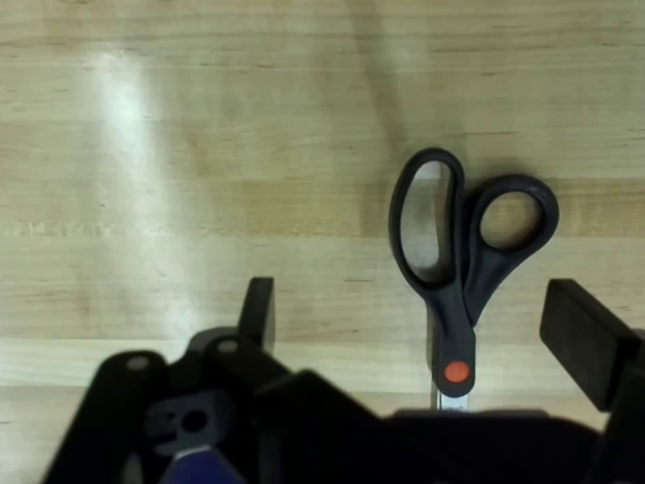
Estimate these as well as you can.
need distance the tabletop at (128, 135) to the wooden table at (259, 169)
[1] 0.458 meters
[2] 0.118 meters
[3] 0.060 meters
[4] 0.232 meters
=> 3
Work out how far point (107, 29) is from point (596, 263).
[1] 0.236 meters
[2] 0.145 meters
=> 1
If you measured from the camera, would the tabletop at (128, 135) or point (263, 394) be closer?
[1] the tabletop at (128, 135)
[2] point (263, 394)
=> 2
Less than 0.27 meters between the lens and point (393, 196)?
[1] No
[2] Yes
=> 2
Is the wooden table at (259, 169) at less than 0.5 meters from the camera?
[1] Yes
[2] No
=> 1
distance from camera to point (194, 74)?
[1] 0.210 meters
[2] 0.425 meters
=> 1
